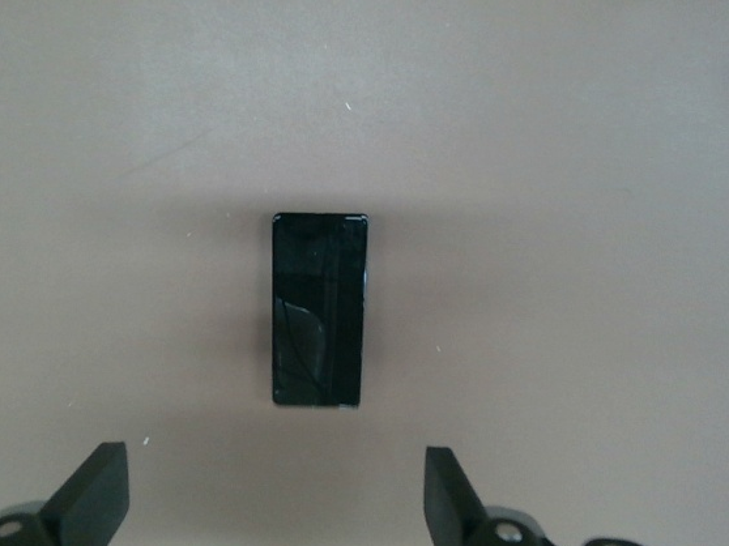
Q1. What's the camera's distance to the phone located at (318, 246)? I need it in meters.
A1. 0.373

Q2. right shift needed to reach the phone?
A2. yes

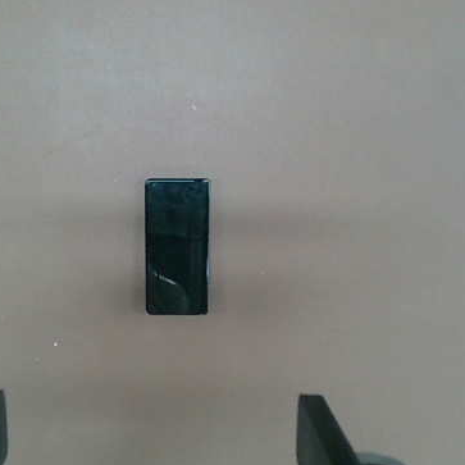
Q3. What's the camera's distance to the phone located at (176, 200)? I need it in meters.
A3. 0.545

